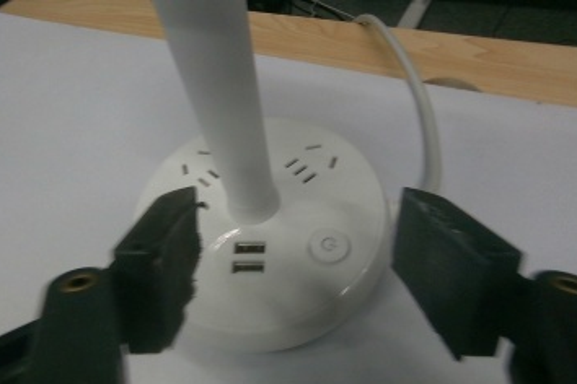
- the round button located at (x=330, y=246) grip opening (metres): 0.015
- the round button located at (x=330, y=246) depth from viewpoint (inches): 5.6
